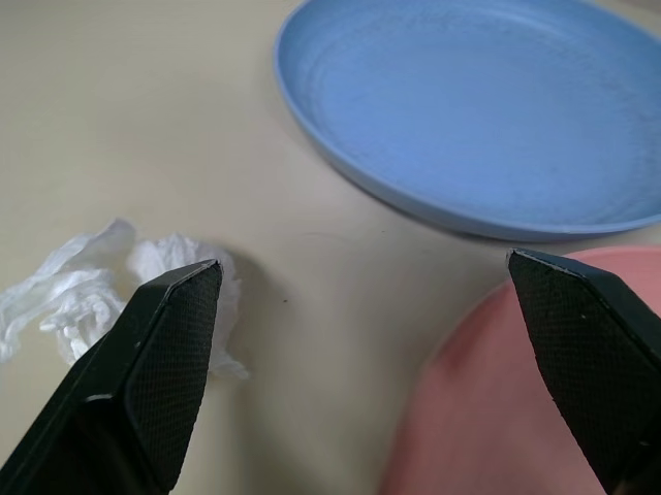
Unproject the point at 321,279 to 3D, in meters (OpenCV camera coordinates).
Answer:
(-0.001, 0.011, 0.139)

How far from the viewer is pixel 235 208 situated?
15.4cm

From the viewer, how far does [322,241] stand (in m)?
0.15

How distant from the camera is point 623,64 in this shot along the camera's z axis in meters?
0.22

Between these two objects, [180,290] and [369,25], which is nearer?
[180,290]

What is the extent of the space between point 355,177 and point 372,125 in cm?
3.9

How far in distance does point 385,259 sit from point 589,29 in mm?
201

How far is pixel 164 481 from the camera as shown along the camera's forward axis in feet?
0.22

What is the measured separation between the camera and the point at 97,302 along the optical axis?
101mm

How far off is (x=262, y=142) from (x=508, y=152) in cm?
11.1

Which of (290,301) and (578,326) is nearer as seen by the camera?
(578,326)

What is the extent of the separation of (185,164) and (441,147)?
111 millimetres

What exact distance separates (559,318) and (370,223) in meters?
0.09

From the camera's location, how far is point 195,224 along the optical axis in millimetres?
147

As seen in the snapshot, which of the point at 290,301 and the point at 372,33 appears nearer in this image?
the point at 290,301

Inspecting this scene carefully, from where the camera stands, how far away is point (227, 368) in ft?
0.38

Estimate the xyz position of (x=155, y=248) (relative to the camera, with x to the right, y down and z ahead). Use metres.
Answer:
(-0.049, 0.001, 0.118)

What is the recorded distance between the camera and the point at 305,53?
7.84 inches

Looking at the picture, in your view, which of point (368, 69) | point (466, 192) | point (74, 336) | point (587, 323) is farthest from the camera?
point (368, 69)

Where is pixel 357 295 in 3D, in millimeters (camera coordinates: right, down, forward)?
(11, 16, 136)

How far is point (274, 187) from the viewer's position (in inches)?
6.38

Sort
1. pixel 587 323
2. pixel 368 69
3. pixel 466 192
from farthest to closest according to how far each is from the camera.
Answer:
pixel 368 69 > pixel 466 192 > pixel 587 323

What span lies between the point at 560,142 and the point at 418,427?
157 mm
